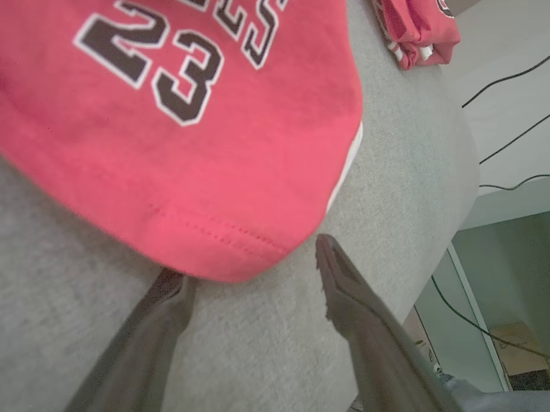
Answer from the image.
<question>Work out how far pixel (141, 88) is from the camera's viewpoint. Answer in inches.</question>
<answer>3.0 inches</answer>
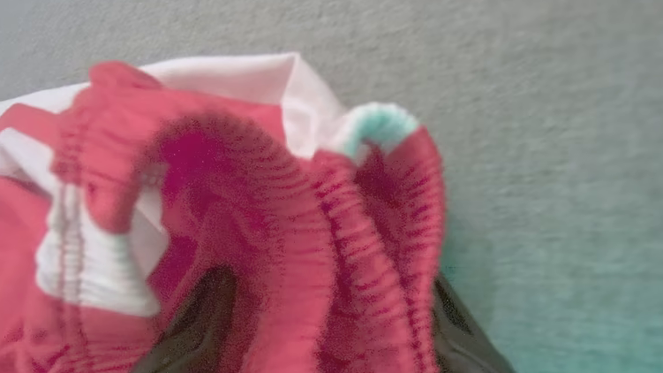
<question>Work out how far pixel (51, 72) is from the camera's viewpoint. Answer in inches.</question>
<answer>8.3 inches</answer>
